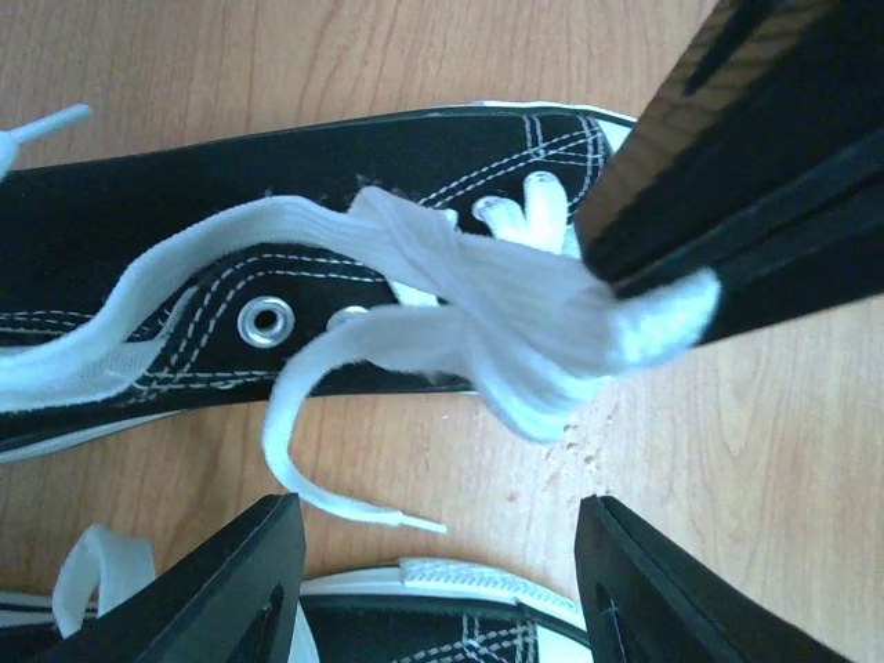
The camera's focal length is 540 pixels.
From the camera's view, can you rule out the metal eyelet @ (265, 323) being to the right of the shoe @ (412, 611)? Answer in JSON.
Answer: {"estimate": "yes"}
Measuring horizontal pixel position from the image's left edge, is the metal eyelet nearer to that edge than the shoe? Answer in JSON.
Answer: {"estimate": "yes"}
